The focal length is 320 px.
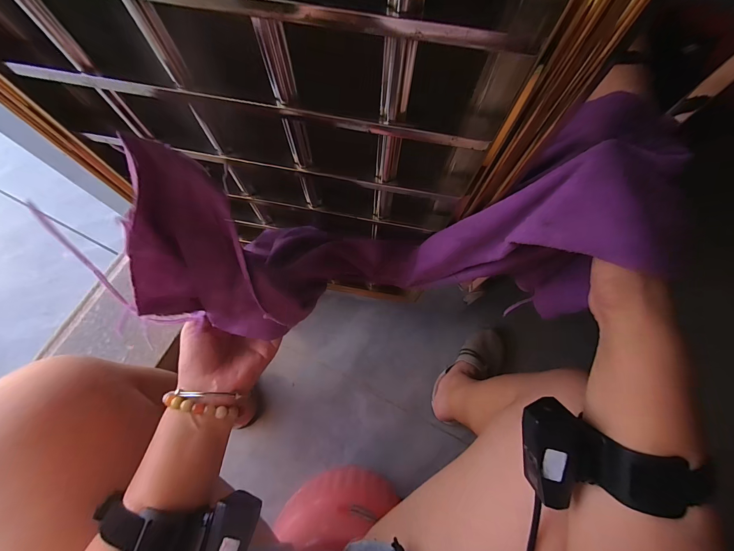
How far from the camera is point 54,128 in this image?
261 mm

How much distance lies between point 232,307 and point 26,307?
0.878m

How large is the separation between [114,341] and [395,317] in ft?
1.812

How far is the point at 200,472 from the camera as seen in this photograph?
0.265 m

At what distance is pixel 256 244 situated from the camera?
0.368 meters

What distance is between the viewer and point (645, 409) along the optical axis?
7.79 inches

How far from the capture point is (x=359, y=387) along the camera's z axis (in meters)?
0.688

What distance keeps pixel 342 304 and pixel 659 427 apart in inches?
22.14

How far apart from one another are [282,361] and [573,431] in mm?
570

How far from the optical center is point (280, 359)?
68.0cm

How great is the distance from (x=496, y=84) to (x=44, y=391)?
421 mm

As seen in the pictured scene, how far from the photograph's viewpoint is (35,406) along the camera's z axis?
10.51 inches

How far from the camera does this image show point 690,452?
192 millimetres

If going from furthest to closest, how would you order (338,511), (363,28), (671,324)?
(338,511)
(671,324)
(363,28)

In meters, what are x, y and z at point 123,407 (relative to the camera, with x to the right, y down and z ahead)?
(-0.248, 0.134, 0.324)

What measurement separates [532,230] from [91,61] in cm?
30.7

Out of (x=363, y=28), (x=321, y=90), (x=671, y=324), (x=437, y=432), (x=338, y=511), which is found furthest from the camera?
(x=437, y=432)

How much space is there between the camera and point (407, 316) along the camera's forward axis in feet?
2.332

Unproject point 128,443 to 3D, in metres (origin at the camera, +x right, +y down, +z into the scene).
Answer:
(-0.244, 0.172, 0.326)

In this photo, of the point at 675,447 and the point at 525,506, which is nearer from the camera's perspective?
the point at 675,447

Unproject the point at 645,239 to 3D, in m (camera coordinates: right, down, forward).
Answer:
(0.158, -0.021, 0.181)

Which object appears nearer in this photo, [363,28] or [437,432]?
[363,28]

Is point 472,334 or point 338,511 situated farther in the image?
point 472,334
